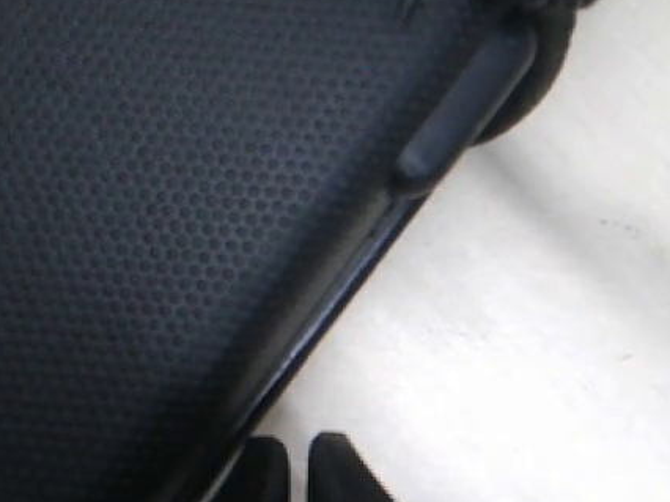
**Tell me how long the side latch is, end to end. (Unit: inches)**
1.1 inches

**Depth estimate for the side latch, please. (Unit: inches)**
4.1 inches

